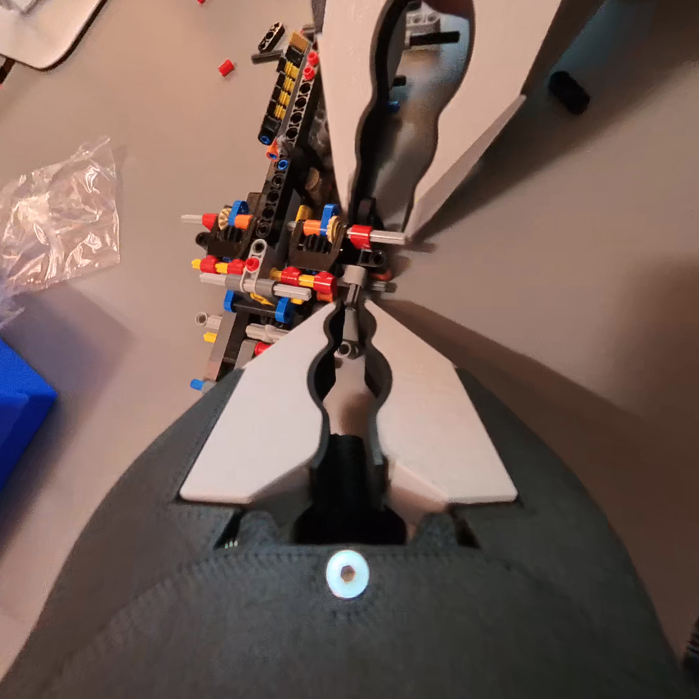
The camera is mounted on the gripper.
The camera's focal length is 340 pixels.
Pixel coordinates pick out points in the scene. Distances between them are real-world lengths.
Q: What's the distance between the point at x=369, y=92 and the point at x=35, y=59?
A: About 38.4 cm.
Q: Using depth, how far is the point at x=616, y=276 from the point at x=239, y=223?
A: It's about 16.2 cm.
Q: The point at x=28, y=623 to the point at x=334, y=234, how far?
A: Estimated: 25.7 cm.
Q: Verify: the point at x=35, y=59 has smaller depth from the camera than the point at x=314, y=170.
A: No.
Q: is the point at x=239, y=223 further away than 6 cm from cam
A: Yes.
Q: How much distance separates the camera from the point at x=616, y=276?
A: Estimated at 13.3 cm.
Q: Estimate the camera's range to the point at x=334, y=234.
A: 14.4 cm or so.
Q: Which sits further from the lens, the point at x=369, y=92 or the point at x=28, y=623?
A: The point at x=28, y=623 is further.
